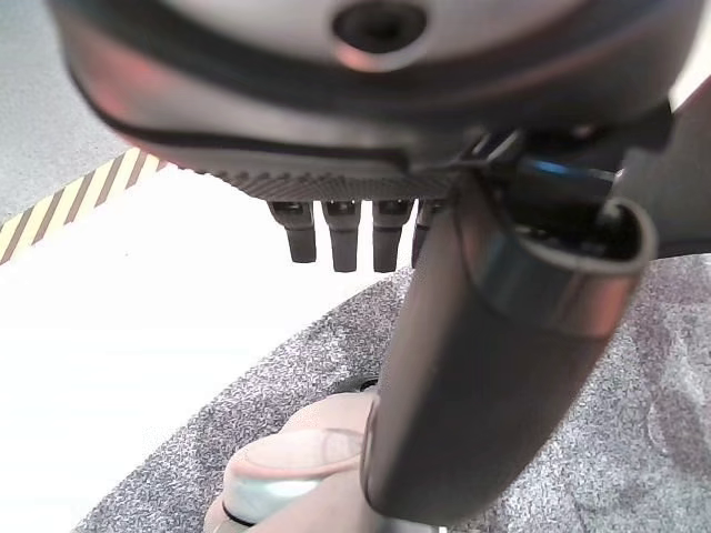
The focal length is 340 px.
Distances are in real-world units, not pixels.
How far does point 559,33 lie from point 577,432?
523mm

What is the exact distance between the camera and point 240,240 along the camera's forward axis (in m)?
0.535

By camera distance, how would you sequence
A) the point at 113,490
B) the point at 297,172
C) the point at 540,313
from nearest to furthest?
the point at 540,313 < the point at 297,172 < the point at 113,490

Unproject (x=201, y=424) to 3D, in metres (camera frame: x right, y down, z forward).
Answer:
(-0.230, 0.193, 0.450)

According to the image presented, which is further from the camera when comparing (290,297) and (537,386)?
(290,297)

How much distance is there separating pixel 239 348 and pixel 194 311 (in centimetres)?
9.1

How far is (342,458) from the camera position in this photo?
0.548 ft

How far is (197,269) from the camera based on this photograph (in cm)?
52.1

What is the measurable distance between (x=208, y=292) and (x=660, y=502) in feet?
2.208

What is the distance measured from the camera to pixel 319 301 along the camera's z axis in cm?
50.5

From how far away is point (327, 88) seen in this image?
49 millimetres

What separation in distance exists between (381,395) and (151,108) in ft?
0.212

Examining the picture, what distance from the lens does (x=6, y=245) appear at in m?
0.539

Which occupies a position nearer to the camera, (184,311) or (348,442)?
(348,442)

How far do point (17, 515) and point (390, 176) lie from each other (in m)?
0.661

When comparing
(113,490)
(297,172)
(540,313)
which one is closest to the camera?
(540,313)

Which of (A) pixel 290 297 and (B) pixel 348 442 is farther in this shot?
(A) pixel 290 297

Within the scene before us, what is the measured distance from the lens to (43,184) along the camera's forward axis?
1.905 feet

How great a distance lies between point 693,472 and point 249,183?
2.066 feet

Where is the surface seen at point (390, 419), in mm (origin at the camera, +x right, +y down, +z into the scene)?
(3, 25, 62)

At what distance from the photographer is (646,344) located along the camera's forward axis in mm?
482

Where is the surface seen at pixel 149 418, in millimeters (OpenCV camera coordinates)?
(-302, 185, 452)

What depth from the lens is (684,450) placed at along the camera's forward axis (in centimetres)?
43.8
